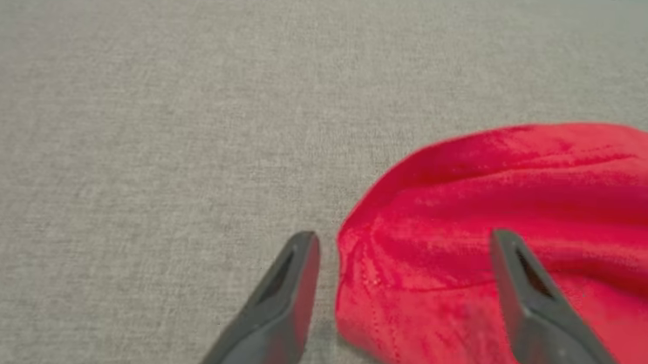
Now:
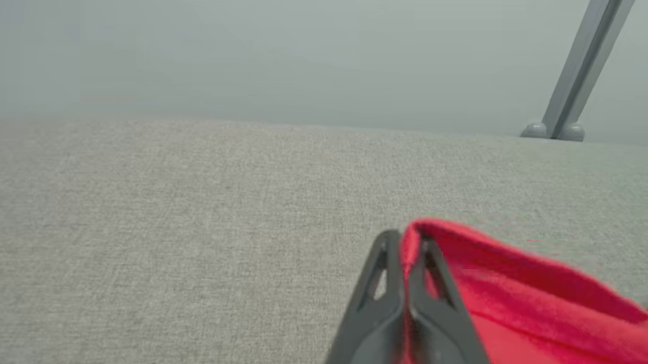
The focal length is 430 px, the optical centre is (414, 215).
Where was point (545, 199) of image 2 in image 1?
[575, 38]
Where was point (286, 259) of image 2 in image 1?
[310, 74]
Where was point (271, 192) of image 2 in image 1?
[294, 20]
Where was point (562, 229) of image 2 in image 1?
[589, 63]
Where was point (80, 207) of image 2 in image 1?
[112, 29]
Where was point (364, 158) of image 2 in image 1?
out of view
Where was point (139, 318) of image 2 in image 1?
[174, 113]
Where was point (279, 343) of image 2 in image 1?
[304, 137]
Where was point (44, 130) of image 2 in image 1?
out of view
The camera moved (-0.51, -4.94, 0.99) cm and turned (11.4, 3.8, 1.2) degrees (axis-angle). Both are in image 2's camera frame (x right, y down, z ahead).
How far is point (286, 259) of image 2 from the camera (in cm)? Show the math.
Match in image 1: (310, 74)
Lens distortion: small
Without the rotation = (310, 74) rotated by (-11.4, -3.8, -1.2) degrees = (282, 165)
Shift in y = 165 - 259 = -94 px
Pixels from centre = 165 - 215 = -50 px
Depth = (focal length · move down - pixels from centre · move ahead) / shift = (430 · (-4.94) - (-50) · 0.99) / (-94) = (-2124.2 - (-49.5)) / (-94) = -2074.7 / (-94) = 22.1 cm
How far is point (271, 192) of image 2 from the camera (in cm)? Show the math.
Match in image 1: (294, 20)
Lens distortion: small
Without the rotation = (294, 20) rotated by (-11.4, -3.8, -1.2) degrees = (269, 116)
Shift in y = 116 - 192 = -76 px
Pixels from centre = 116 - 215 = -99 px
Depth = (focal length · move down - pixels from centre · move ahead) / shift = (430 · (-4.94) - (-99) · 0.99) / (-76) = (-2124.2 - (-98.01)) / (-76) = -2026.19 / (-76) = 26.7 cm
